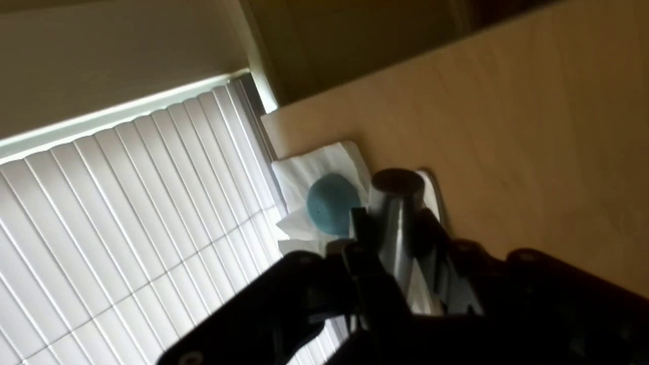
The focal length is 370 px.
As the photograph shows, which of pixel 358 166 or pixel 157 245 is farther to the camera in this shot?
pixel 157 245

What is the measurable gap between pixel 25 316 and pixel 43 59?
0.248 metres

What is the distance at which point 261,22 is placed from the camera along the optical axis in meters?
0.538

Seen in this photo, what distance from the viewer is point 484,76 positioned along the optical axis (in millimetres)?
282

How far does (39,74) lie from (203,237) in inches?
9.50

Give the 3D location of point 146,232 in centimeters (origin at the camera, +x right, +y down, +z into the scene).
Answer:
(-21.2, 5.6, 43.7)

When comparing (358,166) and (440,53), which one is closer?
(440,53)

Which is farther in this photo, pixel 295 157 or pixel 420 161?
pixel 295 157

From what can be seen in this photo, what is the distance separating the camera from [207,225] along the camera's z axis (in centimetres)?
48.3

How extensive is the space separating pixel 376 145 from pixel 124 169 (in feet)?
0.938

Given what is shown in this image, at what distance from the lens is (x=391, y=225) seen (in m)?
0.144

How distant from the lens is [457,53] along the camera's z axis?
288 millimetres

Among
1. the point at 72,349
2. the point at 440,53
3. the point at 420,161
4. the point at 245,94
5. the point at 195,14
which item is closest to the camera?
the point at 440,53

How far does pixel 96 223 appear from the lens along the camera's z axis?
40.4 cm

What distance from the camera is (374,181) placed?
0.150 m

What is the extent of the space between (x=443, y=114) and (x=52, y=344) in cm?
43.9

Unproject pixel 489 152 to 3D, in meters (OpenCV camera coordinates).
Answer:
(0.134, -0.027, 0.307)

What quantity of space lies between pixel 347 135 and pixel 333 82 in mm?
252

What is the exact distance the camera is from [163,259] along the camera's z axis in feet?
1.464

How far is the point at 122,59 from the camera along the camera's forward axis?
0.400m

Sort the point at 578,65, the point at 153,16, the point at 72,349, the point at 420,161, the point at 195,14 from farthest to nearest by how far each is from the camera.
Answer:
the point at 195,14
the point at 153,16
the point at 72,349
the point at 420,161
the point at 578,65

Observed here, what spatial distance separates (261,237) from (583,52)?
16.61 inches

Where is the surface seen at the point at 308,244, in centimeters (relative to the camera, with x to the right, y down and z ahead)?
(-2.4, 7.6, 47.3)
